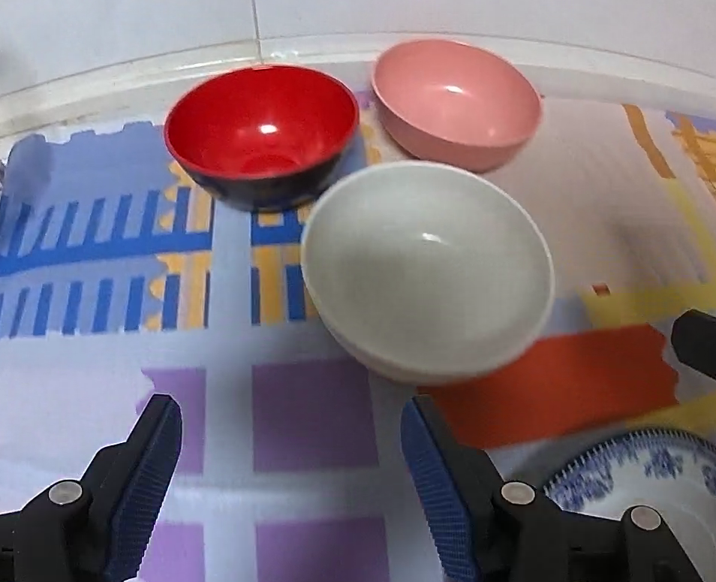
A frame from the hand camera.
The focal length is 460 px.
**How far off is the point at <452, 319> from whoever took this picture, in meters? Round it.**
0.26 meters

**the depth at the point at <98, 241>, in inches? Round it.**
11 inches

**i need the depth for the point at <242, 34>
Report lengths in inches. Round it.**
12 inches

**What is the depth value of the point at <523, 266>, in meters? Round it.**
0.23 meters

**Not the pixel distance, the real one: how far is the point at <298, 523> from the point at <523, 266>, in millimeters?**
170 millimeters

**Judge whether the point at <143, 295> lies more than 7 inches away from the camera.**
yep

